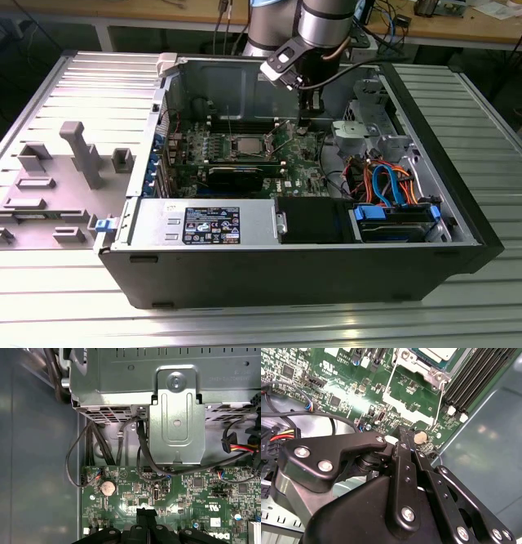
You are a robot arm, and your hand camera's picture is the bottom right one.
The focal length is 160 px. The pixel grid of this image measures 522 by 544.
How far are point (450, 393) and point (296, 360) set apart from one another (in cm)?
18.2

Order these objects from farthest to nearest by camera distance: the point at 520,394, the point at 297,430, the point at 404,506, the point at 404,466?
1. the point at 297,430
2. the point at 520,394
3. the point at 404,466
4. the point at 404,506

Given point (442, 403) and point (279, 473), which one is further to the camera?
point (442, 403)

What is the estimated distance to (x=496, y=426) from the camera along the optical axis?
0.567ft

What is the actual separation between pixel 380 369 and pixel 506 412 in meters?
0.14

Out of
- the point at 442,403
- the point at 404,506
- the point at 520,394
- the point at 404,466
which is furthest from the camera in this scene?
the point at 442,403

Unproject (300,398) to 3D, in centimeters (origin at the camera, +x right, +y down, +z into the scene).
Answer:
(-11.2, -5.8, 19.7)

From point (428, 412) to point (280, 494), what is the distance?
185 millimetres

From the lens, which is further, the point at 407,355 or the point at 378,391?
the point at 378,391

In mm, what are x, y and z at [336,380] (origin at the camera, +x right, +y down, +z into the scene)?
(-64, -76, 188)

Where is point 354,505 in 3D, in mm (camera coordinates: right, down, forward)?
(-14, 24, 64)

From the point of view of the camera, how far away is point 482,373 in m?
0.19

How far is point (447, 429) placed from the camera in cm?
23.0

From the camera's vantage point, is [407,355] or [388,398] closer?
[407,355]

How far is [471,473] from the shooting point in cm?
17.9

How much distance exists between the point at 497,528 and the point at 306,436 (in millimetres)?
255

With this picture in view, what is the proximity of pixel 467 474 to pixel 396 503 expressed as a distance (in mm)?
146

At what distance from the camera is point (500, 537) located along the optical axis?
0.261 feet

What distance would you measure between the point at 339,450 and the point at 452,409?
0.520 ft

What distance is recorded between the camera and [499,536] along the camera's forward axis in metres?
0.08

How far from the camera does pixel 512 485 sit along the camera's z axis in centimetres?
13.5

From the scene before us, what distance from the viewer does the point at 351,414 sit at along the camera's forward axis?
0.21 meters

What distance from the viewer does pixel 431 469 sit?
11.6 cm
